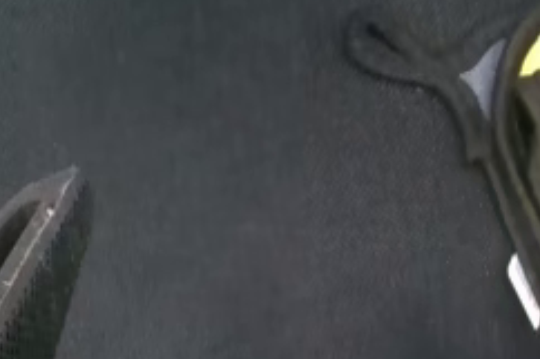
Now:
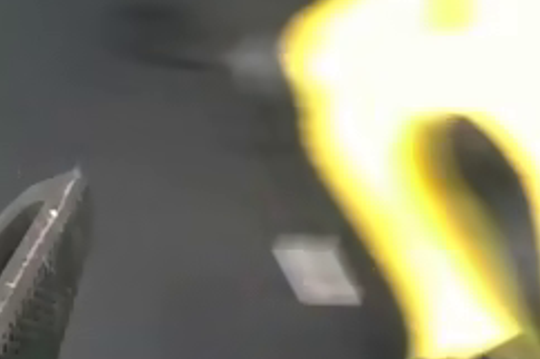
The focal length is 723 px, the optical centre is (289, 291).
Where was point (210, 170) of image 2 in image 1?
[435, 178]
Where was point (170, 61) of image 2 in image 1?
[401, 69]
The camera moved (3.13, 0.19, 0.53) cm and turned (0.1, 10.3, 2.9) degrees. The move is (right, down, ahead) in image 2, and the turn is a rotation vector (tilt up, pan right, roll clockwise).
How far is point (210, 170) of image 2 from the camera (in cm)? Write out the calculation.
Match in image 1: (435, 178)
Lens distortion: small
Corrected for the turn = (435, 178) rotated by (-0.1, -10.3, -2.9) degrees = (297, 178)
Parallax in x = 297 − 210 = 87 px
Pixels from centre = 297 − 289 = 8 px
Depth = (focal length × move right − pixels from centre × move ahead) ÷ parallax = (723 × 3.13 − 8 × 0.53) ÷ 87 = (2262.99 − 4.24) ÷ 87 = 2258.75 ÷ 87 = 26.0 cm
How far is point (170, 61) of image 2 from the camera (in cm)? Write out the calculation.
Match in image 1: (401, 69)
Lens distortion: small
Corrected for the turn = (401, 69) rotated by (-0.1, -10.3, -2.9) degrees = (259, 71)
Parallax in x = 259 − 170 = 89 px
Pixels from centre = 259 − 289 = -30 px
Depth = (focal length × move right − pixels from centre × move ahead) ÷ parallax = (723 × 3.13 − (-30) × 0.53) ÷ 89 = (2262.99 − (-15.9)) ÷ 89 = 2278.89 ÷ 89 = 25.6 cm
